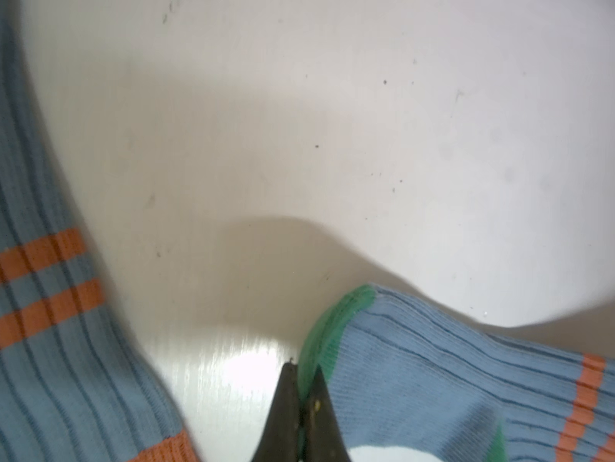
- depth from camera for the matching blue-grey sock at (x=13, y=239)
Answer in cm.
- 9.1 centimetres.
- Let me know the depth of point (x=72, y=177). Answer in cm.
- 9.7 centimetres.
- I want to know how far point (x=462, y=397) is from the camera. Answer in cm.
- 13.8 centimetres.
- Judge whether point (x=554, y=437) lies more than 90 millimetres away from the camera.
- Yep.
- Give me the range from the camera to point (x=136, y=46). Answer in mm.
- 96 millimetres.
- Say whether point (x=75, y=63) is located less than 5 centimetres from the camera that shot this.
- Nope.
